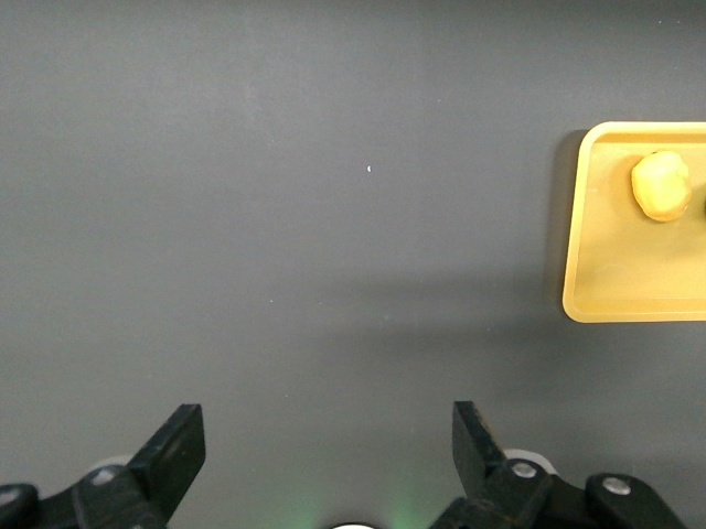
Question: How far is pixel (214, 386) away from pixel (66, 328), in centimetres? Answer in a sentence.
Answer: From pixel (214, 386) to pixel (66, 328) it is 22 cm.

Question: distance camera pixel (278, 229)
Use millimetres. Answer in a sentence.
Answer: The distance from the camera to pixel (278, 229) is 566 mm.

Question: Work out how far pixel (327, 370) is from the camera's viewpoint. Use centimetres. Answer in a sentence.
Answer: From the lens, pixel (327, 370) is about 61 cm away.

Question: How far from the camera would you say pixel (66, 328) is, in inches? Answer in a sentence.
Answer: The camera sees pixel (66, 328) at a depth of 23 in.

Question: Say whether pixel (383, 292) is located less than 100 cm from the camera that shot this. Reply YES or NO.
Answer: YES

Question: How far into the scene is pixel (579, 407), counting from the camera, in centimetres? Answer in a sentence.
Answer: The range from the camera to pixel (579, 407) is 64 cm.

